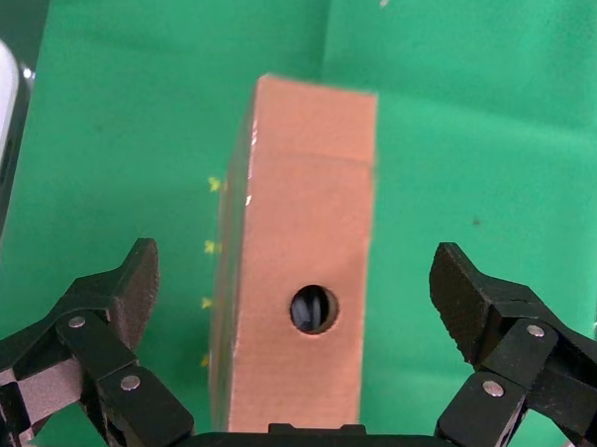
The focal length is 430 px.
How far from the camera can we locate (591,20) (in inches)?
17.63

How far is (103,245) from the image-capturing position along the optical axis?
0.364 metres

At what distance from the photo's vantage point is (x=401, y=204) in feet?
1.326

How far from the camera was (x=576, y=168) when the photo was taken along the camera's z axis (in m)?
0.433

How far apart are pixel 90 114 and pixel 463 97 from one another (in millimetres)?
346

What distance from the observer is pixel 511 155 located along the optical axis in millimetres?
424

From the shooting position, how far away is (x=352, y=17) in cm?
41.3

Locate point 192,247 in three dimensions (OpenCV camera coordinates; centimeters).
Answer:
(-9.3, 2.1, 37.3)

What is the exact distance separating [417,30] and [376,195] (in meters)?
0.166

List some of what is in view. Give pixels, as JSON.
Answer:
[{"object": "box", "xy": [297, 215]}]

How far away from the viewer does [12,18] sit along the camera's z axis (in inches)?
14.77

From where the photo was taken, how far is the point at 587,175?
17.07 inches

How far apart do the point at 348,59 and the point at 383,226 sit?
0.523ft

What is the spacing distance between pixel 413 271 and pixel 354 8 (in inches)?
9.98

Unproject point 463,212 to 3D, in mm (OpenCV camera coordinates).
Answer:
(153, -11, 413)
